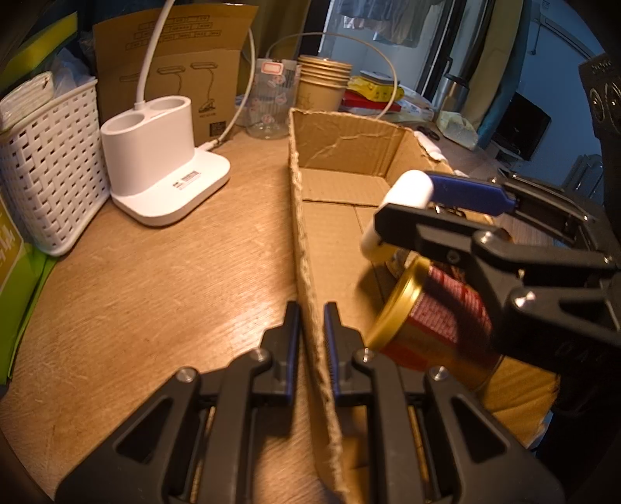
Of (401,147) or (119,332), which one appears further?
(401,147)

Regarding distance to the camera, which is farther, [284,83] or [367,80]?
[367,80]

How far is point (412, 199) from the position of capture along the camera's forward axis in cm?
10.4

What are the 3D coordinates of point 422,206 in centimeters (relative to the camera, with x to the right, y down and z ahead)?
(5.6, -2.2, 10.6)

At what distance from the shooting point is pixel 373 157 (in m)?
0.232

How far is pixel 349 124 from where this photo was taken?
20.4 cm

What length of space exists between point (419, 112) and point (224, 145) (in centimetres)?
53.1

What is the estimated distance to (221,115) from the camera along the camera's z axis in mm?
233

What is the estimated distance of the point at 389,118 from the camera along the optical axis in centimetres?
43.5

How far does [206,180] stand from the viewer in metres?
0.185

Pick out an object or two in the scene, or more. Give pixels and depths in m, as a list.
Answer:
- can (431, 329): 0.084 m
- case (403, 197): 0.104 m

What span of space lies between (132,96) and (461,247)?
0.926 ft

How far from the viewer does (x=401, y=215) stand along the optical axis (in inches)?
3.53

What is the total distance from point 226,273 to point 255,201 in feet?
0.247

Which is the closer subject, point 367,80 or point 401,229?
point 401,229

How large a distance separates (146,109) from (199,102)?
0.077m

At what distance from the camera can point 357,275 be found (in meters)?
0.161

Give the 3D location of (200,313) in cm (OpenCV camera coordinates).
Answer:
(-6.3, 3.6, 12.5)
